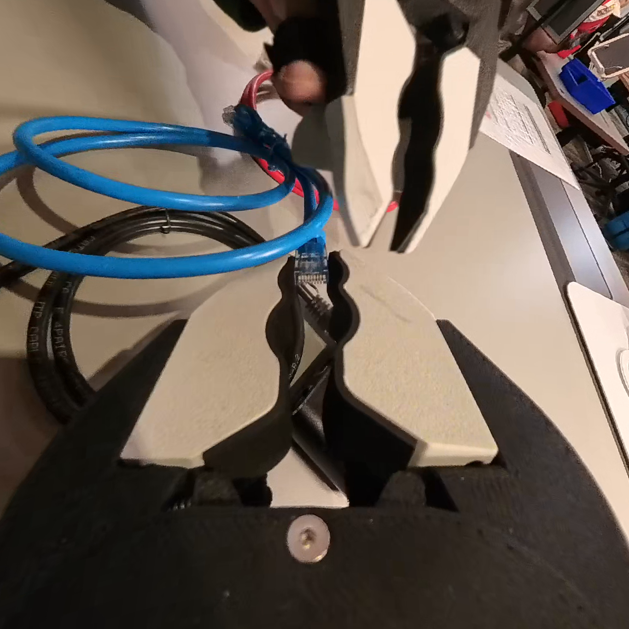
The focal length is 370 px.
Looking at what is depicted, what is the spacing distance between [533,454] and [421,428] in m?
0.019

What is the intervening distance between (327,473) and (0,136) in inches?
8.57

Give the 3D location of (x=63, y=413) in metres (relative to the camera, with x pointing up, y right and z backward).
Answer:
(-0.034, -0.090, -0.137)

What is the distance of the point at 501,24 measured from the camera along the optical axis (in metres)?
1.671

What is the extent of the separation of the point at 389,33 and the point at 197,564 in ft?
0.532

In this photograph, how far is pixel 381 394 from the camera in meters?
0.076

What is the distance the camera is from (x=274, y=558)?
0.168ft

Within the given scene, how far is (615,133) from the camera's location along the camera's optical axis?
2.170 metres

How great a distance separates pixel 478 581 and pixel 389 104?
0.142 m

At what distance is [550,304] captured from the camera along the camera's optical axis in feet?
1.239

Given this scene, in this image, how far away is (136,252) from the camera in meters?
0.179

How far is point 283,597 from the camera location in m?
0.048

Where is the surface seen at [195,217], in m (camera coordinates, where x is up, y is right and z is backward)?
(0.053, -0.063, -0.192)

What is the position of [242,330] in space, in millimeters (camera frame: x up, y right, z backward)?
(-3, -18, -92)

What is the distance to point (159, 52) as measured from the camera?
236mm

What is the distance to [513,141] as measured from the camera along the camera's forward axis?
52.0 cm
